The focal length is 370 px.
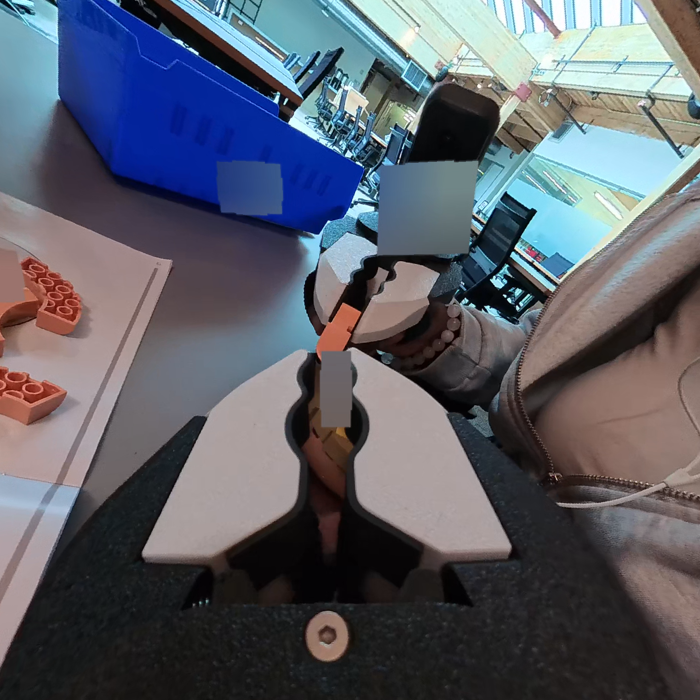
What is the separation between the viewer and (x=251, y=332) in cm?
27.8

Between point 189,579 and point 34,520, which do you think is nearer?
point 189,579

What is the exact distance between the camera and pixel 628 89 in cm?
508.6

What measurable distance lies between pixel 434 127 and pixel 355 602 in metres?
0.260

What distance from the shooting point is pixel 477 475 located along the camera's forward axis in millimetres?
77

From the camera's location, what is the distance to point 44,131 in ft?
1.092

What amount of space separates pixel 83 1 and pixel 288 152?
0.643 feet

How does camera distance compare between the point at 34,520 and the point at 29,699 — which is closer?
the point at 29,699

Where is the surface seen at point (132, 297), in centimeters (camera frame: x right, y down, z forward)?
(-13.9, -3.3, 23.1)

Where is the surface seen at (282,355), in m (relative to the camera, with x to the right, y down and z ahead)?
(-0.053, 0.006, 0.278)

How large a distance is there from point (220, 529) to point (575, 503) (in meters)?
0.251

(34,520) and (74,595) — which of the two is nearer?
(74,595)

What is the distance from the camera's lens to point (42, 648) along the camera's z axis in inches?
1.83

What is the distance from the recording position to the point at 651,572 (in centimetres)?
18.8

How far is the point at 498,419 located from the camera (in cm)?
28.7

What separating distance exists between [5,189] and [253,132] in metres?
0.213

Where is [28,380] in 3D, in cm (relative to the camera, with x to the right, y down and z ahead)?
(-13.1, 1.3, 14.2)

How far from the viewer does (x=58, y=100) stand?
16.02 inches

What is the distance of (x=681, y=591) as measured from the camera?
0.167 meters

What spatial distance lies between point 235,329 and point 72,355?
0.361 ft

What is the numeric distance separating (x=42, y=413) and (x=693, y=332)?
1.177ft
